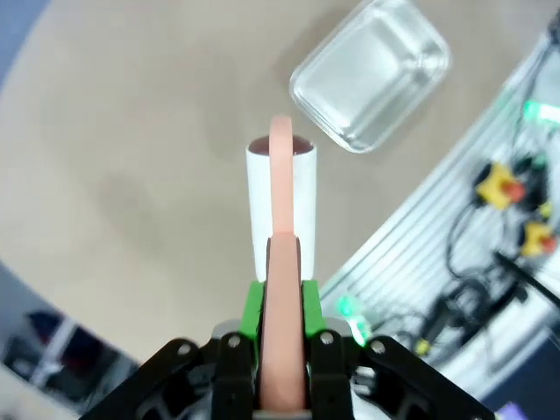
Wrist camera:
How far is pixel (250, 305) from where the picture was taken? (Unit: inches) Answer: 5.0 in
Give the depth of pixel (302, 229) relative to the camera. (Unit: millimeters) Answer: 194 mm
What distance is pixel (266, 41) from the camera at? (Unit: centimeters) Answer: 35.6 cm
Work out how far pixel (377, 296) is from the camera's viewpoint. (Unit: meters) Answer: 0.673 m
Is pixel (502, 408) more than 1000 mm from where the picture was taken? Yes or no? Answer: No
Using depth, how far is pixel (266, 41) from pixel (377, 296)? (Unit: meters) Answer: 0.559 m
